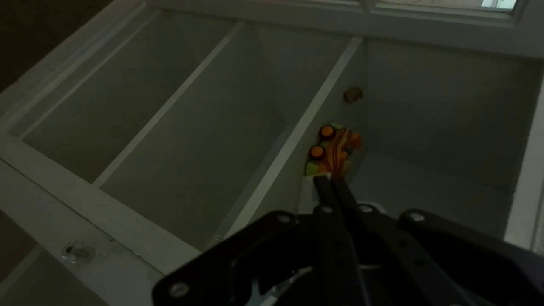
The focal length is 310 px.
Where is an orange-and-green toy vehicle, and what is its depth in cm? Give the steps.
Position in the image: (329, 154)
Opposite edges: (314, 145), (350, 162)
Size in pixels = sqrt((350 - 314)^2 + (162 - 145)^2) = 40 px
True size: about 6.9 cm
Distance from the camera = focal length * true size / size in pixels = 310 * 6.9 / 40 = 53.5 cm
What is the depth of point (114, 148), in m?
0.864
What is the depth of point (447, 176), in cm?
82.2
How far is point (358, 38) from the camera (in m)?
0.592
